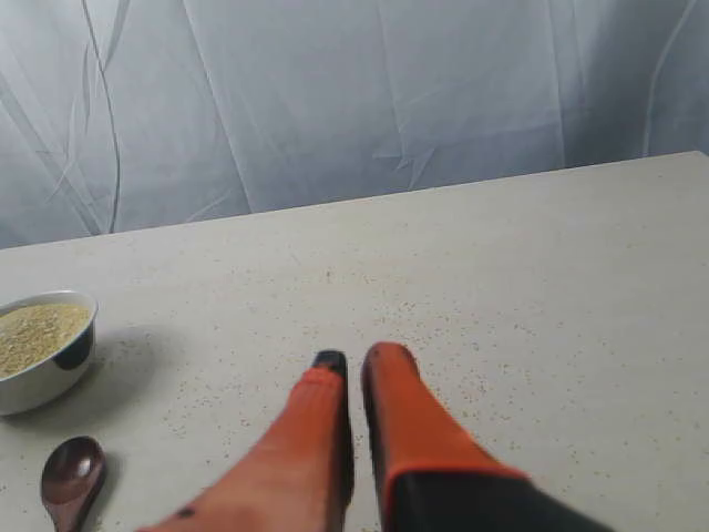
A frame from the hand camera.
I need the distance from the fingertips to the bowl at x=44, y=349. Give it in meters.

0.430

